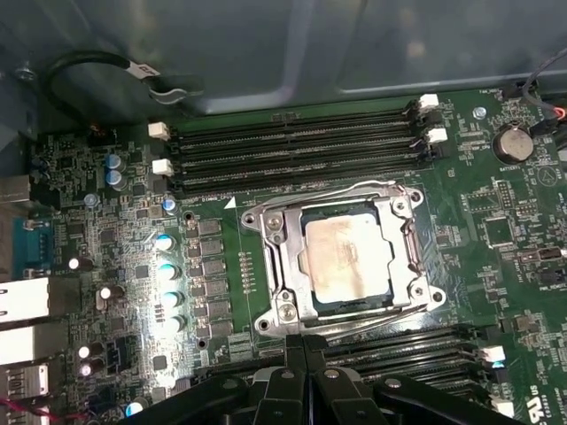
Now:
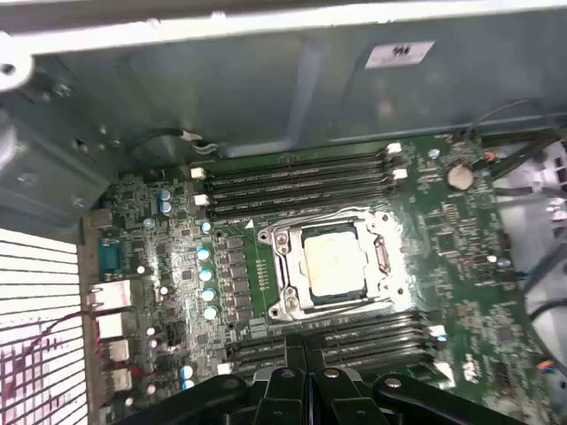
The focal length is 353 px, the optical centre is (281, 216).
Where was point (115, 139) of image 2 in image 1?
[24, 66]
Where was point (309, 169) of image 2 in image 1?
[313, 130]
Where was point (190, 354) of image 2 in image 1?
[142, 384]
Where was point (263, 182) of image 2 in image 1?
[250, 146]
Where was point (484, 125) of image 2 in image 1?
[545, 75]
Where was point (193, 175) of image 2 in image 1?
[151, 133]
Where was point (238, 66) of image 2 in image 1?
out of view
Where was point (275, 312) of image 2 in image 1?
[263, 326]
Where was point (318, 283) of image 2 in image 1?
[324, 285]
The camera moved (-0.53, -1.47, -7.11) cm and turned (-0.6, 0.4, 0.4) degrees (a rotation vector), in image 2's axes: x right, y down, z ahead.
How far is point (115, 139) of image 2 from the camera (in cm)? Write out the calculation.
Same point in image 1: (24, 66)
Lens distortion: small
With the camera's turn undone = (24, 66) rotated by (0.6, -0.4, -0.4) degrees = (18, 63)
Parallax in x = 18 - 115 = -97 px
Pixels from centre = 18 - 281 = -263 px
Depth = (focal length · move right - pixels from centre · move ahead) / parallax = (353 · (-0.53) - (-263) · (-7.11)) / (-97) = (-187.09 - 1869.93) / (-97) = -2057.02 / (-97) = 21.2 cm
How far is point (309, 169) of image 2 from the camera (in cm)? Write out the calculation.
Same point in image 1: (313, 130)
Lens distortion: small
With the camera's turn undone = (313, 130) rotated by (0.6, -0.4, -0.4) degrees = (310, 126)
Parallax in y = 126 - 169 = -43 px
Pixels from centre = 126 - 216 = -90 px
Depth = (focal length · move down - pixels from centre · move ahead) / parallax = (353 · (-1.47) - (-90) · (-7.11)) / (-43) = (-518.91 - 639.9) / (-43) = -1158.81 / (-43) = 26.9 cm
